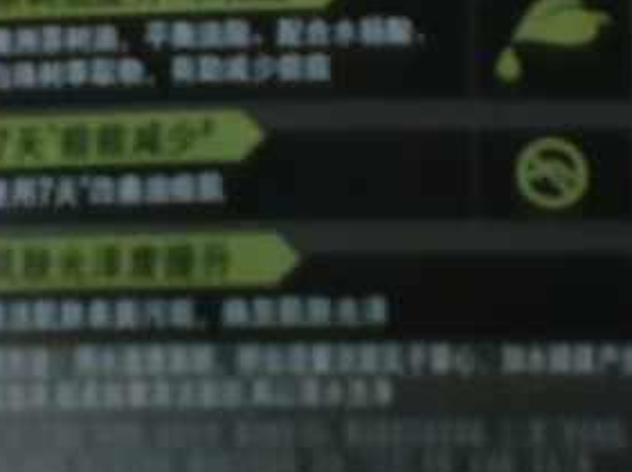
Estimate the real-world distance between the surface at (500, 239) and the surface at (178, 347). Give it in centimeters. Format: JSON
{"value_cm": 2.1}
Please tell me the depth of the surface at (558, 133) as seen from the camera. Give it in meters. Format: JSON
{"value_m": 0.086}
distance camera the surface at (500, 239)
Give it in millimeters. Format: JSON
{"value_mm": 84}
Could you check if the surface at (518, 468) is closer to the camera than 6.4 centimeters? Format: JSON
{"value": false}
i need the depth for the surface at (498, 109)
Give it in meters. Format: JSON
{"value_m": 0.086}
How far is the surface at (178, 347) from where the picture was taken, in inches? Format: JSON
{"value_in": 3.2}
